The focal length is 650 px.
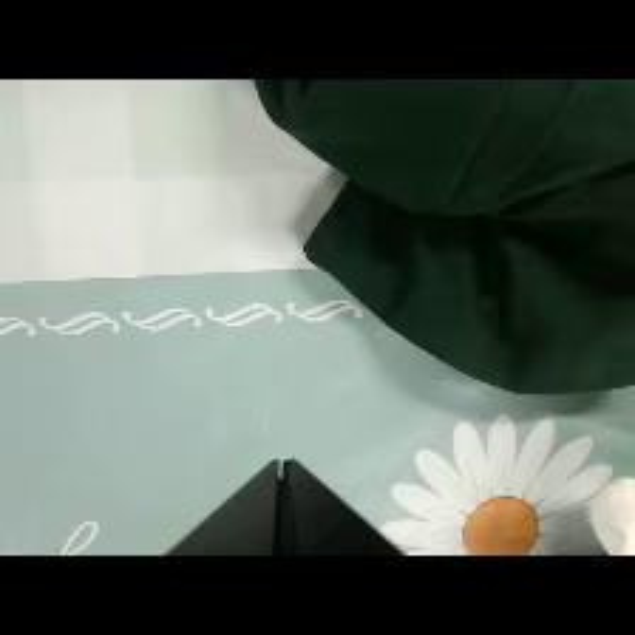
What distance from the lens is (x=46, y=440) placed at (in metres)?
0.301

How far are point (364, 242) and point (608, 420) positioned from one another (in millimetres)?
156

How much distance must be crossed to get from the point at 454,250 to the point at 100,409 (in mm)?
175

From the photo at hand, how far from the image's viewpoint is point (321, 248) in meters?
0.285

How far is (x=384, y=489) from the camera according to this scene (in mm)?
322

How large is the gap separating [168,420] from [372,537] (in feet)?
0.591

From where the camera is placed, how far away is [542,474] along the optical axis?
328mm

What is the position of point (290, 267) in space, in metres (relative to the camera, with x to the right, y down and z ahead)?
(0.007, -0.038, 0.292)

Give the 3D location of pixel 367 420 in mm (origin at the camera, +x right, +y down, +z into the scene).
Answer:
(44, 33, 313)

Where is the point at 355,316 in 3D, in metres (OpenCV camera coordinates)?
(0.037, -0.017, 0.301)

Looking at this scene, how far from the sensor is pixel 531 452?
324 millimetres

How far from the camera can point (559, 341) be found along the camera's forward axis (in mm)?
280

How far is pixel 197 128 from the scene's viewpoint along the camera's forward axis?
0.898 feet

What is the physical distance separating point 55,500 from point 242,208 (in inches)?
6.41

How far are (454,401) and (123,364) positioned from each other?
0.520 ft

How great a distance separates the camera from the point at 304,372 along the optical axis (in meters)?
0.305

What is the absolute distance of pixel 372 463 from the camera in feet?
1.046

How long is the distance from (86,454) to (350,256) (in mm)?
152
